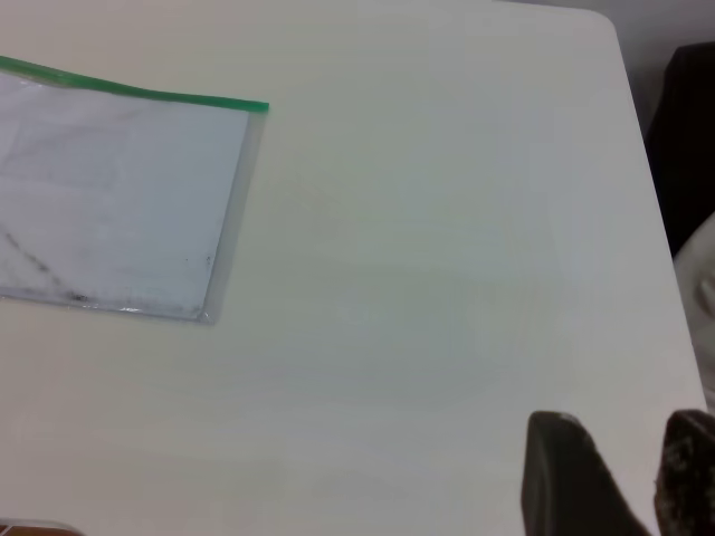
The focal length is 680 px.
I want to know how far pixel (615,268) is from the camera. 0.573 metres
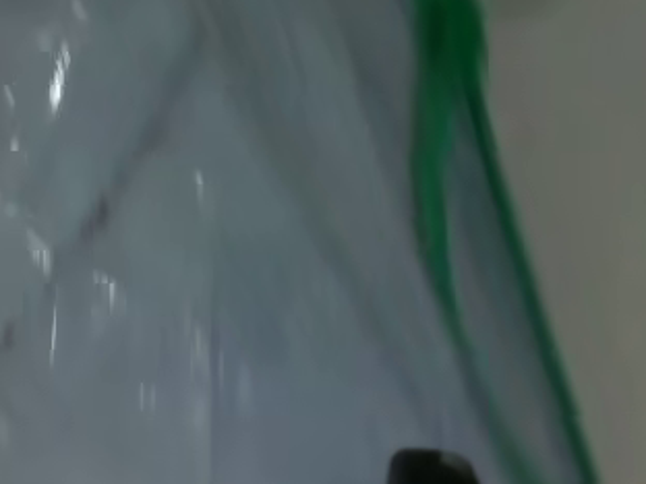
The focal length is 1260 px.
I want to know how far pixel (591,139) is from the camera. 0.344 metres
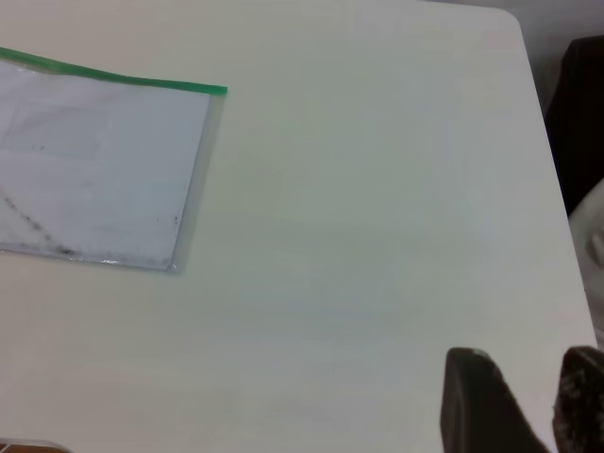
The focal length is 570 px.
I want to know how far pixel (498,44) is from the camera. 0.719 metres
